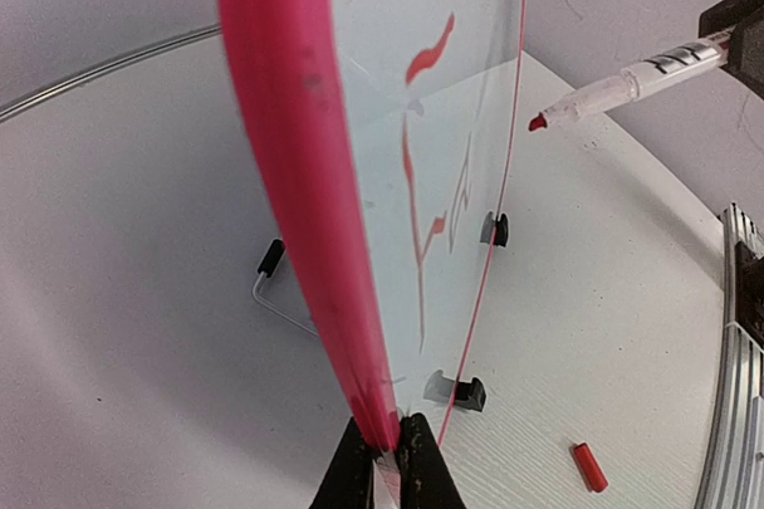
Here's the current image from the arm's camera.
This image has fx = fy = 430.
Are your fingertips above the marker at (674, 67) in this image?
no
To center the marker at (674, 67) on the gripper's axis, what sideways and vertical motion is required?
right 8 centimetres and up 8 centimetres
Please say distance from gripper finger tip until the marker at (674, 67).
12 centimetres
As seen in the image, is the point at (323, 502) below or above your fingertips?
below
